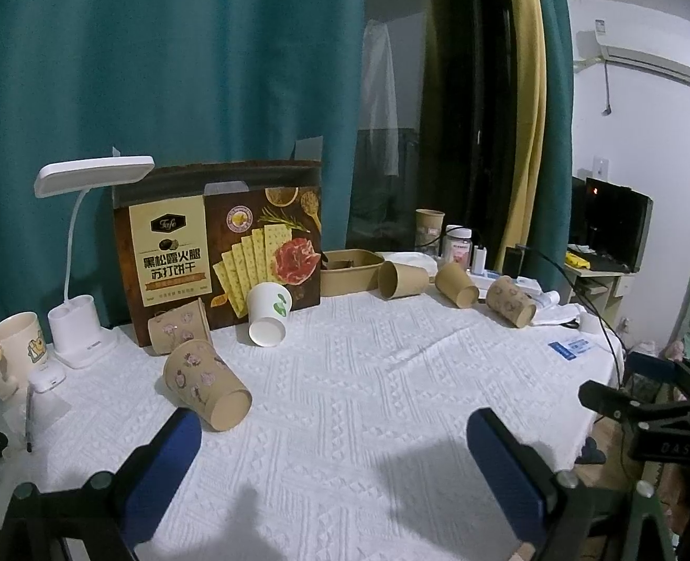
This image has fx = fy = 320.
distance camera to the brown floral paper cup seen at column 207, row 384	29 centimetres.
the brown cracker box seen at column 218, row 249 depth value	46 centimetres.
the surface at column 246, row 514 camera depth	21 centimetres.
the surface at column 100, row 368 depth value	36 centimetres.
